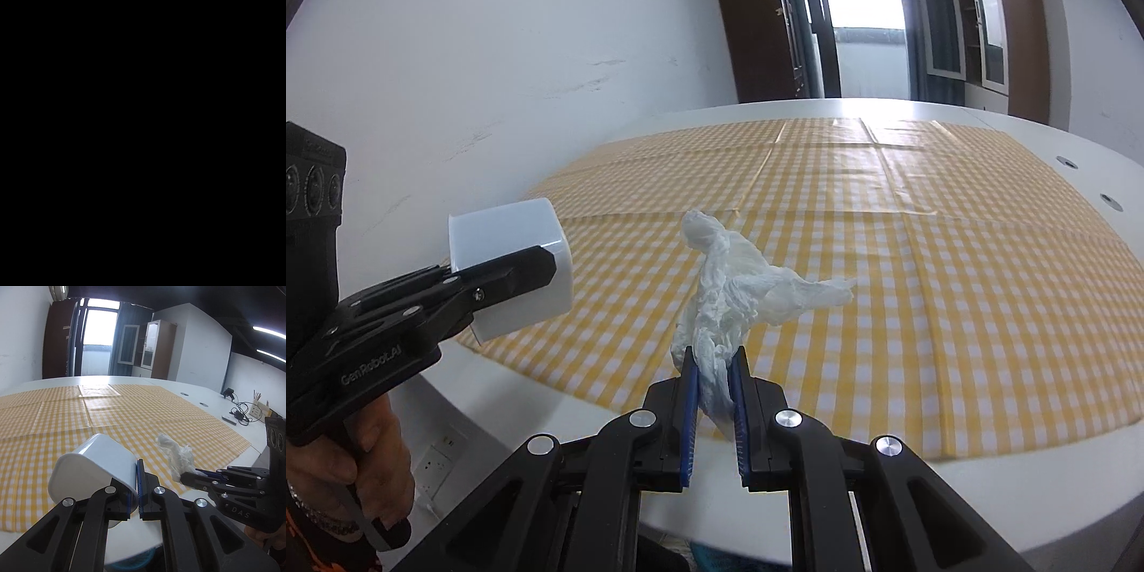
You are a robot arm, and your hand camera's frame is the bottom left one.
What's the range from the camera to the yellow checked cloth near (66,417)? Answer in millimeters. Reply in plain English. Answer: The yellow checked cloth near (66,417) lies at roughly 375mm from the camera.
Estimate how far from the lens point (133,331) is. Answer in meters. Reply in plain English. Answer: The range from the camera to point (133,331) is 2.605m.
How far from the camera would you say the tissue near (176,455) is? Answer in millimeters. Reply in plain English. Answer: The range from the camera to the tissue near (176,455) is 177mm.
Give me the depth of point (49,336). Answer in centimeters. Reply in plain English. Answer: From where the picture was taken, point (49,336) is about 139.8cm away.
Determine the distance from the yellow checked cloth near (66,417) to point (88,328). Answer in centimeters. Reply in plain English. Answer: Taking depth into account, the yellow checked cloth near (66,417) and point (88,328) are 340.2cm apart.
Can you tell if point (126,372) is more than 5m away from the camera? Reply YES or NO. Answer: NO
